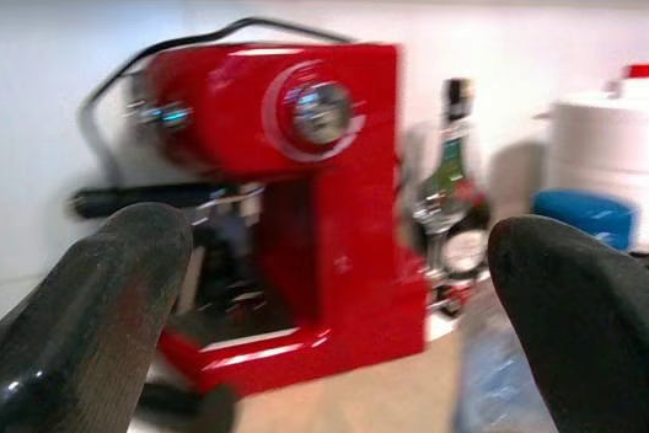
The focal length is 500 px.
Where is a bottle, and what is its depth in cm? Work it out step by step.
Location: (464, 247)
Endpoints: (461, 79), (466, 281)
Size in pixels = sqrt((466 - 461)^2 + (281 - 79)^2) = 202 px
Physical size ≈ 23.7 cm
Distance from the camera = focal length * physical size / size in pixels = 500 * 23.7 / 202 = 58.7 cm
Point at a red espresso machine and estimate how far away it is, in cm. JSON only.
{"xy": [295, 119], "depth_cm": 36.0}
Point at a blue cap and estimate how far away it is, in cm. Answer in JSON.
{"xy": [590, 214], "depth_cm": 14.1}
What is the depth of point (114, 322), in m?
0.066
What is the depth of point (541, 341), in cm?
8.3
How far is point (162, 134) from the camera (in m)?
0.377
